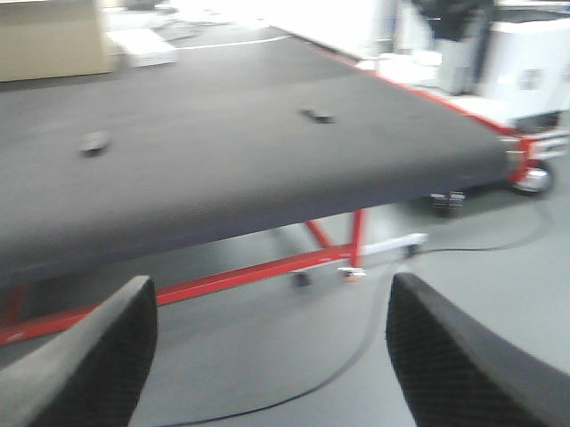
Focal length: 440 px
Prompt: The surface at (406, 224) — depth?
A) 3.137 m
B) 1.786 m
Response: B)

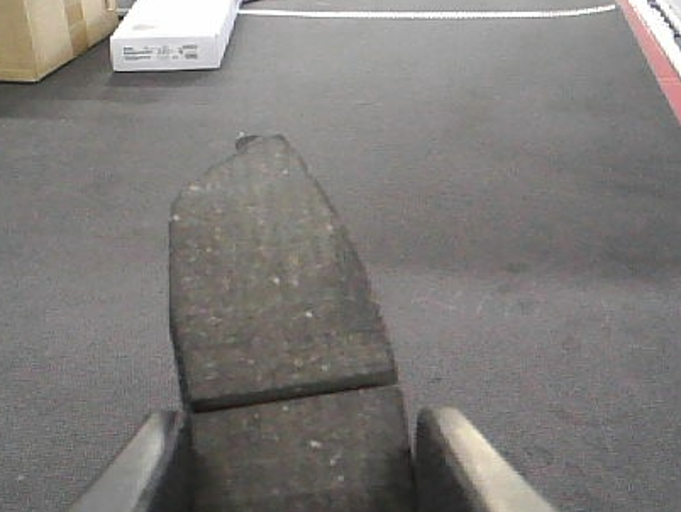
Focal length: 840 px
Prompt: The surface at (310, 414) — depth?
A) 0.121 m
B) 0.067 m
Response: A)

